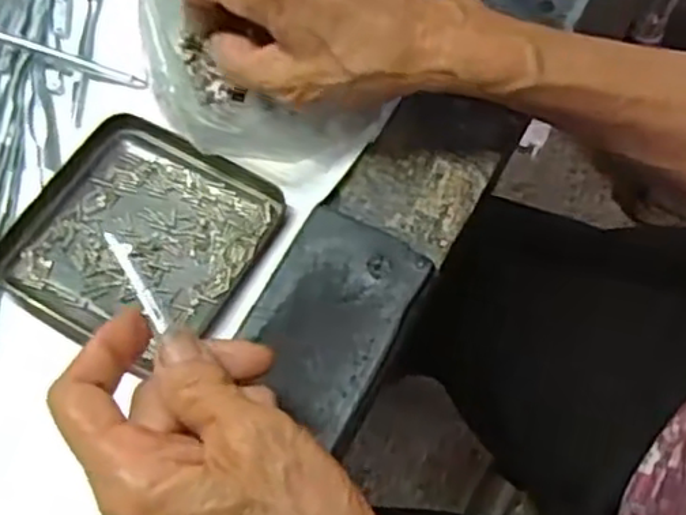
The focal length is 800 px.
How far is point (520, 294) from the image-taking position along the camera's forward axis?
1.570ft

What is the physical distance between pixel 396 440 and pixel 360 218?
0.68 meters

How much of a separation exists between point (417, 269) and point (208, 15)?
145 mm

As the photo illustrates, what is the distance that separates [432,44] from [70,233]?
17.2cm

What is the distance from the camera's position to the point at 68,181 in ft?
1.15

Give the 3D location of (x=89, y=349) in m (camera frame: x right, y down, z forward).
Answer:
(-0.078, 0.028, 0.243)

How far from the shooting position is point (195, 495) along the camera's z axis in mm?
212

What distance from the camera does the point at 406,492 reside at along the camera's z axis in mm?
961

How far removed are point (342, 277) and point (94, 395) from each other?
0.405 feet

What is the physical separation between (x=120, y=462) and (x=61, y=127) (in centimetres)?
20.5

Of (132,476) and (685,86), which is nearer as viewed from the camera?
(132,476)

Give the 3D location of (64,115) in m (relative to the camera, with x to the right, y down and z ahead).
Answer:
(-0.132, -0.067, 0.374)

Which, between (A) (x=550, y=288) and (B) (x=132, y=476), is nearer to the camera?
(B) (x=132, y=476)

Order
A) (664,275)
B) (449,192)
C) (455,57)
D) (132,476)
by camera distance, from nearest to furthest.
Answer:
(132,476)
(455,57)
(449,192)
(664,275)

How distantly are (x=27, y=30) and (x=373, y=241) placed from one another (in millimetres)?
206

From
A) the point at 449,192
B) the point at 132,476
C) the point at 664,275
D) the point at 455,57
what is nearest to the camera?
the point at 132,476

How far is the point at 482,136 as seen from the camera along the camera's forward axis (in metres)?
0.37

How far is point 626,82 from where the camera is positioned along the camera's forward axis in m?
0.33

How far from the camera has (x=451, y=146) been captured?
370 mm

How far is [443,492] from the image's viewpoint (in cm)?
96.5

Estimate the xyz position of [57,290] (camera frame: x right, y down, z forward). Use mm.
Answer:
(-119, 14, 330)

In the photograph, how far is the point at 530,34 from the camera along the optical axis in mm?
328

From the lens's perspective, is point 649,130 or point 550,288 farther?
point 550,288
